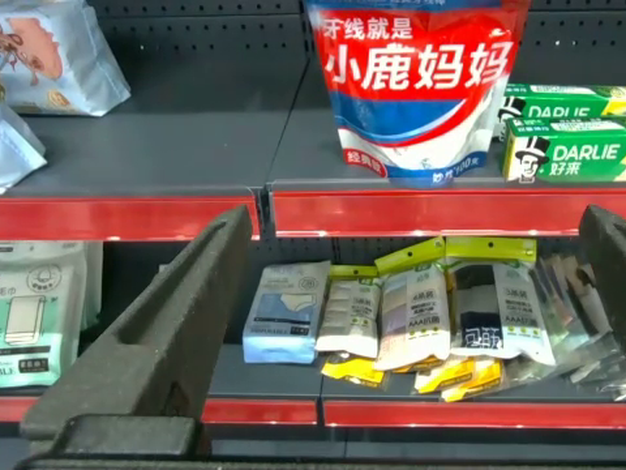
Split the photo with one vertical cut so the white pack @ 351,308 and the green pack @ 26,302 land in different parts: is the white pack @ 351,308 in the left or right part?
right
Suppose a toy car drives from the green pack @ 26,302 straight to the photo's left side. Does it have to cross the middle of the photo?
no
